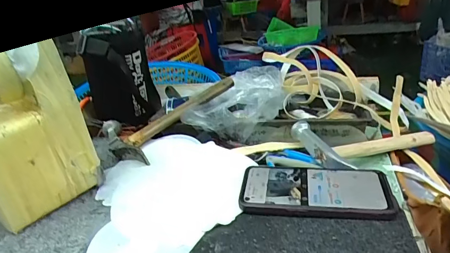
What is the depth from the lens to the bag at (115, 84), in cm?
62.9
